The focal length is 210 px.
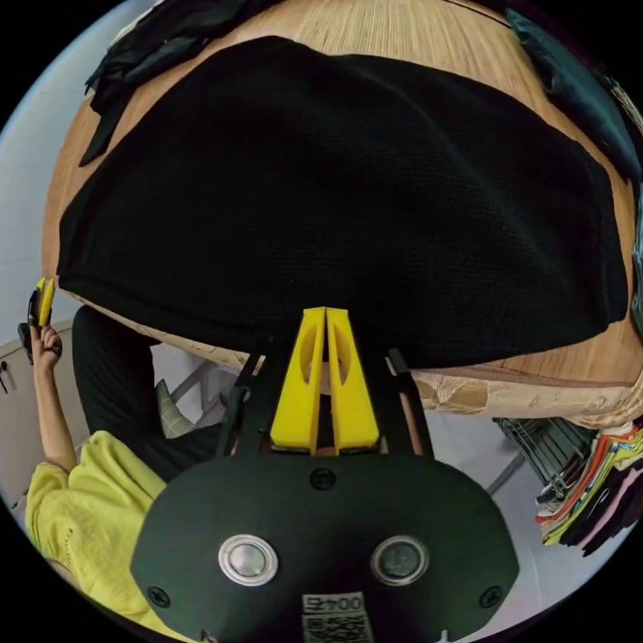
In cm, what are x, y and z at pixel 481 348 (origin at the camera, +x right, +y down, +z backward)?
(15.0, 2.5, -16.1)

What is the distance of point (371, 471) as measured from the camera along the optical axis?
0.046m

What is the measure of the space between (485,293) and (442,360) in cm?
7.3

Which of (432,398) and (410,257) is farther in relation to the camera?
(432,398)

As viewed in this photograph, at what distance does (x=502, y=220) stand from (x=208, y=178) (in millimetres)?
286

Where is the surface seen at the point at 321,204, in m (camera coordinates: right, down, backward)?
(0.000, -0.097, -0.158)

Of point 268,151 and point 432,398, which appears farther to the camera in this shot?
point 432,398

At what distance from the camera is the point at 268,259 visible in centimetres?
17.6

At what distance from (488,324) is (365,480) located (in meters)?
0.183

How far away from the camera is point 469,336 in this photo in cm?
16.0

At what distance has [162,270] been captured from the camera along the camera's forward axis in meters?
0.200

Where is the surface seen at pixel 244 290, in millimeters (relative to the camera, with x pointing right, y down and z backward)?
(-72, -29, -186)

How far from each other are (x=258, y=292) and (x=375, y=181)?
0.141m

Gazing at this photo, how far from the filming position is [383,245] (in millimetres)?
157

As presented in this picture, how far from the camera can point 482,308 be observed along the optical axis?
15.1cm

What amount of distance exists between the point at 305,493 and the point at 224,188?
9.15 inches

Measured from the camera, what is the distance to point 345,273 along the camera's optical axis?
0.167 meters

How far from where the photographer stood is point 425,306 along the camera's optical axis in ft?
0.527

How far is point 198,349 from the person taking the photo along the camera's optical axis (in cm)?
26.3

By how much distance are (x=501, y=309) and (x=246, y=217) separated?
9.78 inches
